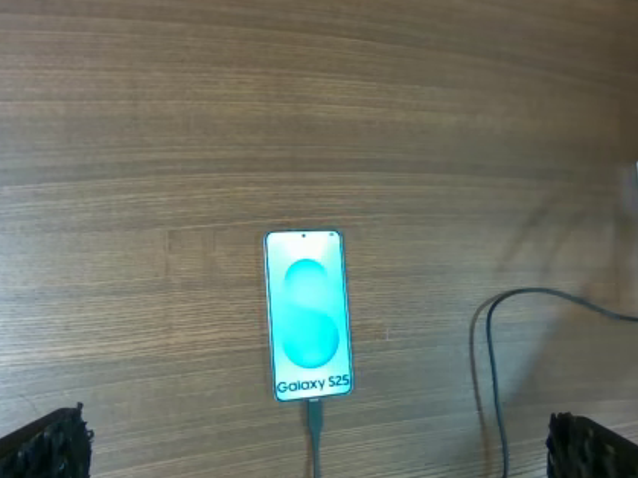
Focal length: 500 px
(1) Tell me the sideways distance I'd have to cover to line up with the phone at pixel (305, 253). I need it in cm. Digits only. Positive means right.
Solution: -2.0
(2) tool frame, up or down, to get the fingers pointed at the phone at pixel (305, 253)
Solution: down
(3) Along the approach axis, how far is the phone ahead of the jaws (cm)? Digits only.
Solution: 32.5
